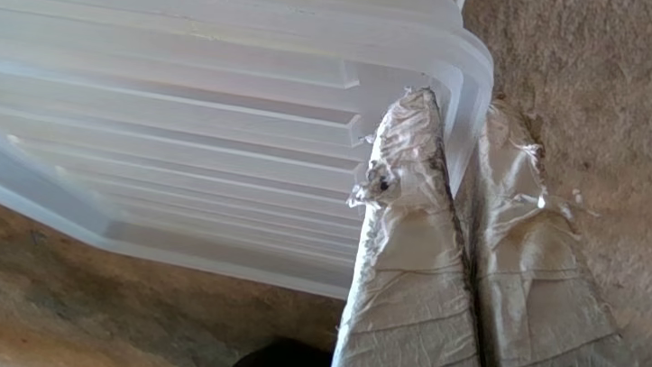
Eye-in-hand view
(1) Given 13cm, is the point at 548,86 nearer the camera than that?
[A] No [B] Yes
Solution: [A] No
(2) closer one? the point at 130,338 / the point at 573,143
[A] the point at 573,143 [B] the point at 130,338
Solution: [A] the point at 573,143
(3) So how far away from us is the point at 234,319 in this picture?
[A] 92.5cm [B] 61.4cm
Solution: [B] 61.4cm
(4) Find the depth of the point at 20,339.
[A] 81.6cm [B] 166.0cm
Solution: [A] 81.6cm
